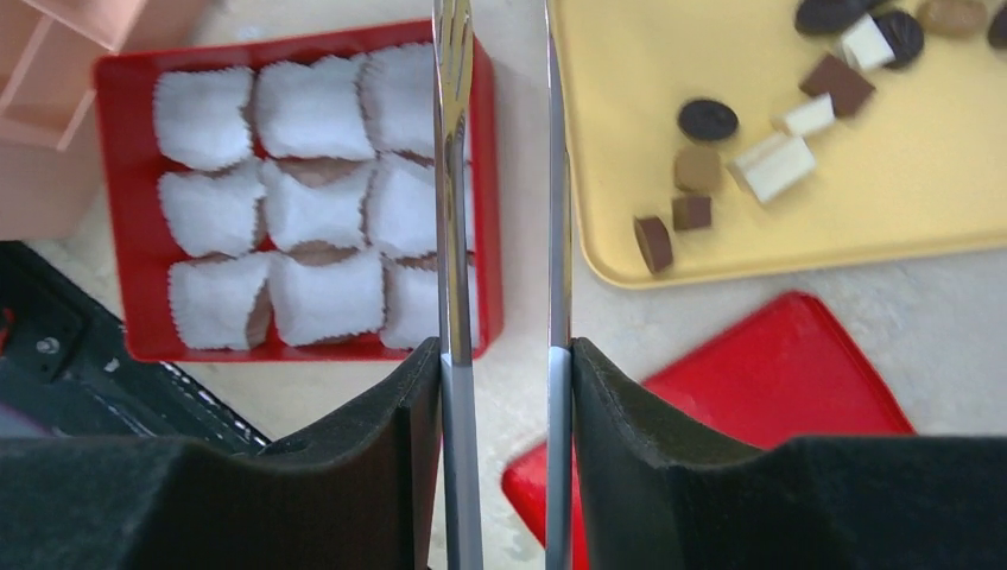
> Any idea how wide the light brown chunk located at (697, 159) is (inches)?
about 1.1 inches
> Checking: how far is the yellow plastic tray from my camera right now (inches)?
about 12.2 inches
